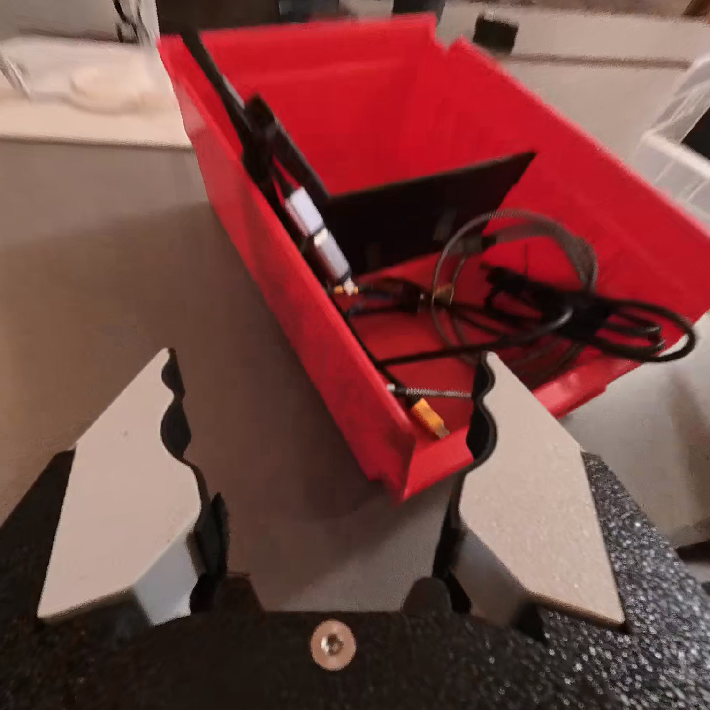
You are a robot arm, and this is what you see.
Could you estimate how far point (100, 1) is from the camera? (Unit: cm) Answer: 46.9 cm
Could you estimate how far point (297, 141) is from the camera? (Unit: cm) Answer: 31.0 cm
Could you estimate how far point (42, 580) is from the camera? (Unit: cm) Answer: 5.4 cm
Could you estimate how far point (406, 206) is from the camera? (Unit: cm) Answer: 24.3 cm
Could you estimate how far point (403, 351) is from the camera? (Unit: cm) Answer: 26.5 cm
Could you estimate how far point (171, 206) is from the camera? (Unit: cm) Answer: 30.7 cm
